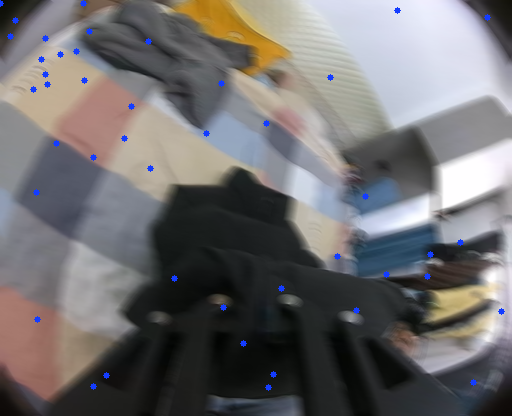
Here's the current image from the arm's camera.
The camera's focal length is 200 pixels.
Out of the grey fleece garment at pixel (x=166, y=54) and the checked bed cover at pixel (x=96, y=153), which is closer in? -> checked bed cover
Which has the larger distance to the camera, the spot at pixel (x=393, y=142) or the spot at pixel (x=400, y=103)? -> spot at pixel (x=393, y=142)
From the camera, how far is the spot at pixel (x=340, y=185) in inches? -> 43.8
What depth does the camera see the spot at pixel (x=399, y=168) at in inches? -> 55.3
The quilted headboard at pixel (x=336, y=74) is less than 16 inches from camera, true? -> No
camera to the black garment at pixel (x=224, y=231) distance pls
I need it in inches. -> 12.6
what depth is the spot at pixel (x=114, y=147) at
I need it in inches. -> 12.7
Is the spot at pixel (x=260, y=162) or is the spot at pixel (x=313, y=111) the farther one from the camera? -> spot at pixel (x=313, y=111)
